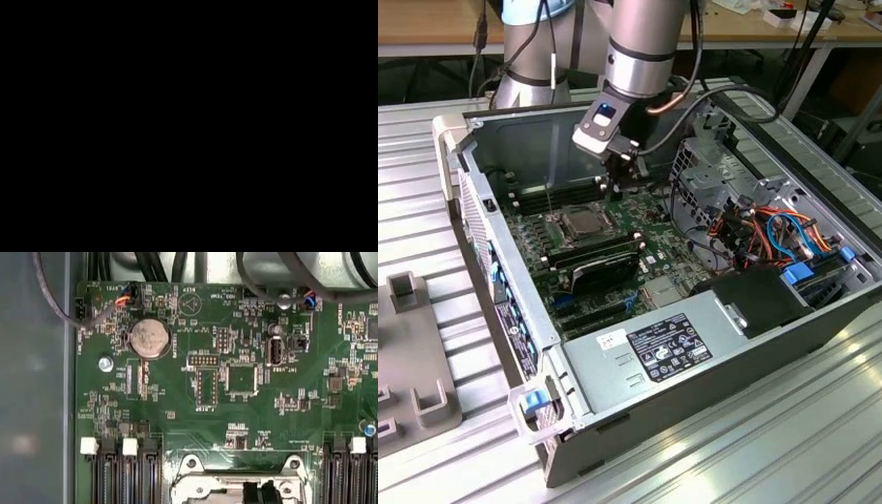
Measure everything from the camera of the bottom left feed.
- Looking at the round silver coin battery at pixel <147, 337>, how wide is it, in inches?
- 0.9 in.
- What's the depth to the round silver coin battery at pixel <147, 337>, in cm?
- 20.1 cm.
